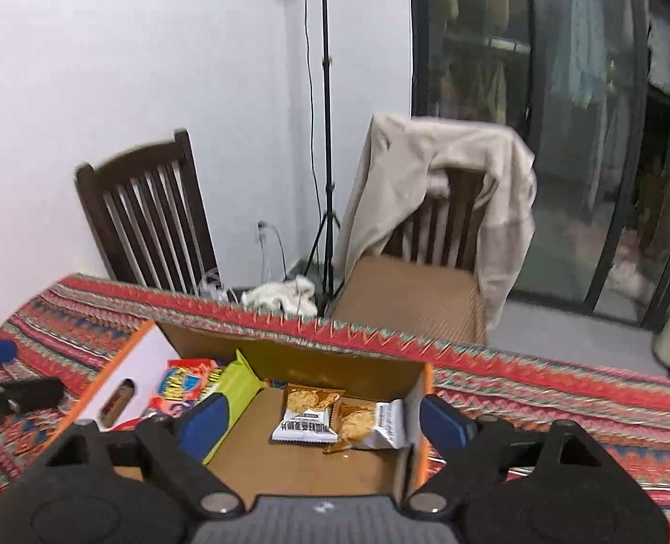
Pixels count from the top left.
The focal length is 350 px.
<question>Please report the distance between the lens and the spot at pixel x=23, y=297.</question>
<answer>Looks like 0.53 meters.</answer>
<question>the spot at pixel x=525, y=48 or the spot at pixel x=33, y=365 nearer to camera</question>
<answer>It looks like the spot at pixel x=33, y=365 is nearer.</answer>
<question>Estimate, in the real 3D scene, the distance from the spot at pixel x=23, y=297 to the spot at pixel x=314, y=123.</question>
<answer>It comes to 1.44 meters.</answer>
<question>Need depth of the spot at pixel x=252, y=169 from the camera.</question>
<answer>Around 1.41 meters.</answer>
